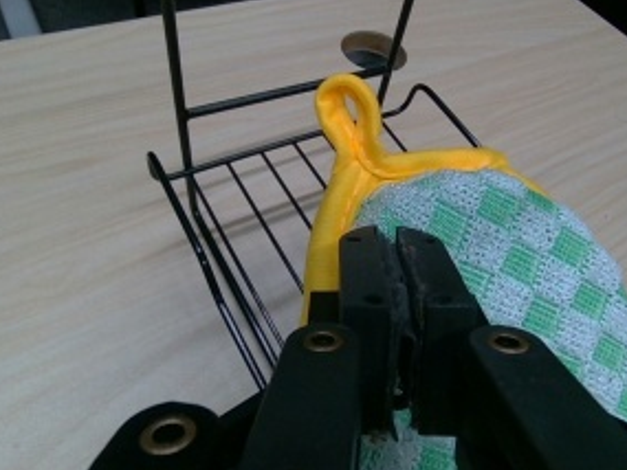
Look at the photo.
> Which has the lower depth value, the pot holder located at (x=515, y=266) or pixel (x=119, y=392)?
The pot holder located at (x=515, y=266)
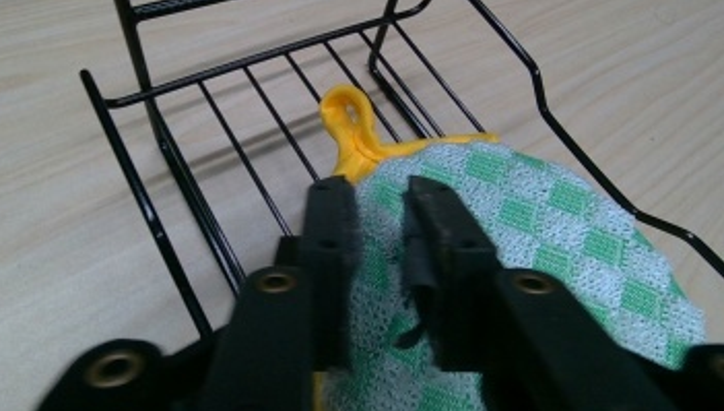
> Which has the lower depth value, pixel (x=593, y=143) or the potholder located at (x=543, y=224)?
The potholder located at (x=543, y=224)
